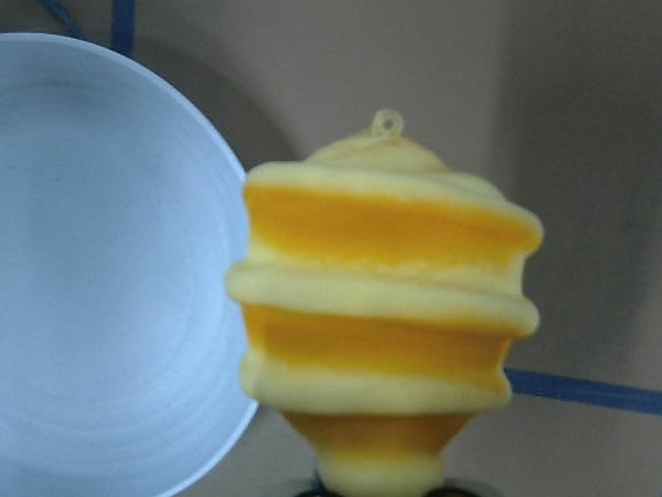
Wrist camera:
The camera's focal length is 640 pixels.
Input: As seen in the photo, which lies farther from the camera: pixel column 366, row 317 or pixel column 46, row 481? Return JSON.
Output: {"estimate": "pixel column 46, row 481"}
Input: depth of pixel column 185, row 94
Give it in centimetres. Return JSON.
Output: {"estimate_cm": 26.1}
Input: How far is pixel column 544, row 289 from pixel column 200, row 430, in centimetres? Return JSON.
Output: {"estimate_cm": 15.2}
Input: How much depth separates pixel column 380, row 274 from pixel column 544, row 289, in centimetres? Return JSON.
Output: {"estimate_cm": 14.4}
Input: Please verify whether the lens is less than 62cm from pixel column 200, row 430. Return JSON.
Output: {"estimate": true}
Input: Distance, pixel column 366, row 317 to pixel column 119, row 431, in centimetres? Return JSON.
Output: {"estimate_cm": 21.8}
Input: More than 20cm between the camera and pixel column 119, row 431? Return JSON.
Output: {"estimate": true}
